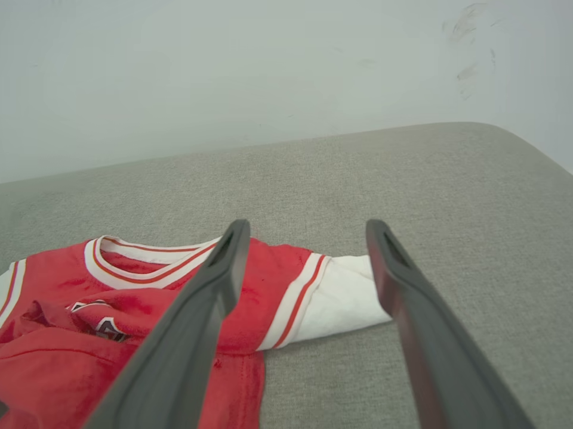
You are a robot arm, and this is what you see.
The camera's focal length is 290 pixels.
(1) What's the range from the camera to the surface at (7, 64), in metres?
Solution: ~0.58 m
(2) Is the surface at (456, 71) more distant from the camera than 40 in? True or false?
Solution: False
